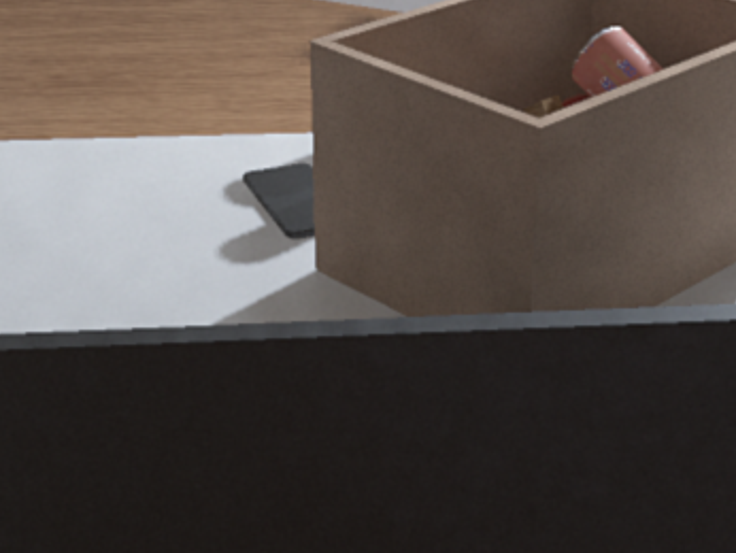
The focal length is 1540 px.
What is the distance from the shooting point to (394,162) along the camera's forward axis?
1286 millimetres

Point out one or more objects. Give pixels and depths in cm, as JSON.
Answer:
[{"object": "phone", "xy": [286, 196], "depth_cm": 154.0}]

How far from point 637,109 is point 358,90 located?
0.23 metres

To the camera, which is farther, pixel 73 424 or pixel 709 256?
pixel 709 256

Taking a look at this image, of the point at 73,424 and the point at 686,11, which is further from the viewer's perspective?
the point at 686,11

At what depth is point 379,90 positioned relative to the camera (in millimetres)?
1270

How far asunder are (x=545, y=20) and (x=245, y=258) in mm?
377

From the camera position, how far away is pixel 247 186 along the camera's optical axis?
5.165 feet

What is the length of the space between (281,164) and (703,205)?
18.87 inches

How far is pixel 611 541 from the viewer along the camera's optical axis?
1.05 m

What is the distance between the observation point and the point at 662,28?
1496 millimetres

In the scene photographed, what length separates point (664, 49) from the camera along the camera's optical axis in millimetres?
1502

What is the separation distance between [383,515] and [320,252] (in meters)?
0.42

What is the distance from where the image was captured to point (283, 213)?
59.28 inches

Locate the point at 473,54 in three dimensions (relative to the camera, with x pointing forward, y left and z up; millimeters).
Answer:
(1449, -99, 209)

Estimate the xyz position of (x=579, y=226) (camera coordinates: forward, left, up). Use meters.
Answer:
(1.230, -0.170, 0.040)

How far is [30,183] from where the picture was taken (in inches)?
62.45
